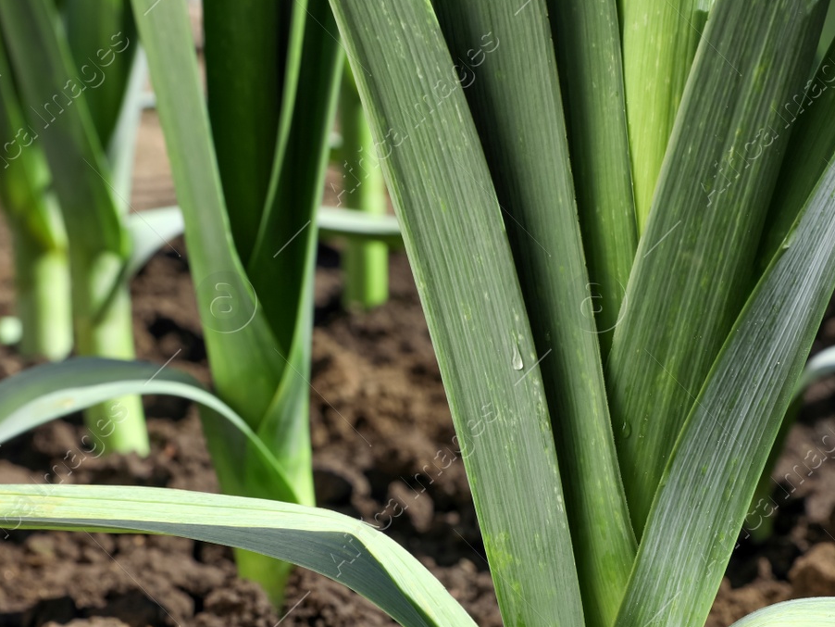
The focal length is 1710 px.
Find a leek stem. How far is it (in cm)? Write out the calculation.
Position in the image: (363, 200)
Edge pixels: (348, 69), (371, 307)
Size in pixels = √((371 - 348)² + (307 - 69)²) = 239 px
Actual size ≈ 14.7 cm
Depth = focal length × actual size / size in pixels = 1710 × 14.7 / 239 = 105.2 cm
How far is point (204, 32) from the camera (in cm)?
67.5
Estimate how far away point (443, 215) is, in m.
0.495
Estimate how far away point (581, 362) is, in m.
0.500
